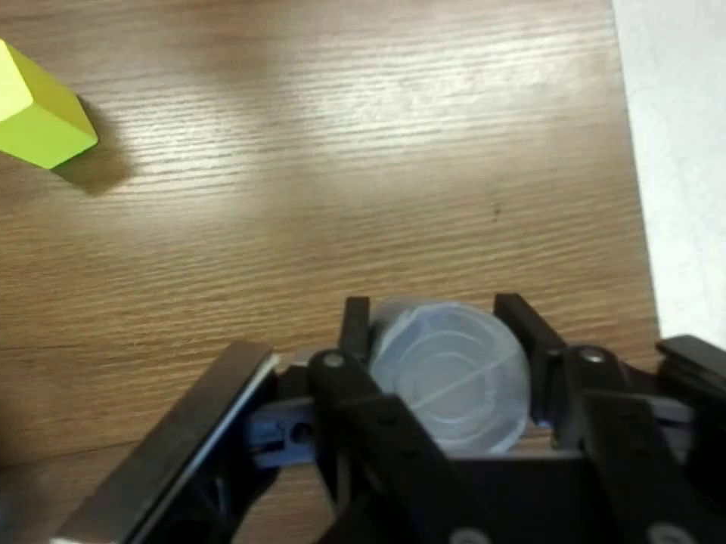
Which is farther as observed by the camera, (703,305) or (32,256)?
(703,305)

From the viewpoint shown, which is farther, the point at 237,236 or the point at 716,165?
the point at 716,165

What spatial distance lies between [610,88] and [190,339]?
239 millimetres

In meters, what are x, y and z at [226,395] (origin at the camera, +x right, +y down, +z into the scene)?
(-0.027, 0.025, 0.109)

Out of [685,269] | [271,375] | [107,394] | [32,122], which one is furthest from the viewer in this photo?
[685,269]

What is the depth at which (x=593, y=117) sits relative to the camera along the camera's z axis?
0.276 m

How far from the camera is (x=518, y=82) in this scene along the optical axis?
27.7cm

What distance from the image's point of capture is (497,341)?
14.5 centimetres

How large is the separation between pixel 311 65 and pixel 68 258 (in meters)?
0.153

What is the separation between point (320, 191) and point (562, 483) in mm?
202

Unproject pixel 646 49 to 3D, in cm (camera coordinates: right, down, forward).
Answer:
(51.2, -40.3, 102.5)

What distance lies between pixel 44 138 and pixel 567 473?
0.799ft

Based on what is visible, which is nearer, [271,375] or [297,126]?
[271,375]

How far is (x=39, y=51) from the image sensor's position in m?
0.274

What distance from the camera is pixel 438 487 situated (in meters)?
0.079

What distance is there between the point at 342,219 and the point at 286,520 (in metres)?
0.148

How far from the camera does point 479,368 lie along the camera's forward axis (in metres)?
0.144

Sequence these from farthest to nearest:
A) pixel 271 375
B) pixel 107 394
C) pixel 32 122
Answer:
pixel 107 394 > pixel 32 122 > pixel 271 375

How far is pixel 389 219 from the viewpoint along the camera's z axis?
0.889 feet

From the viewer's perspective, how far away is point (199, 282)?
0.879ft

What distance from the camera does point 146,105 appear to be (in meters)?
0.272

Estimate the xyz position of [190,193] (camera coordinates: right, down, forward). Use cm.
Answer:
(-8.5, -3.9, 27.0)

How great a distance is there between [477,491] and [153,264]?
0.743 ft
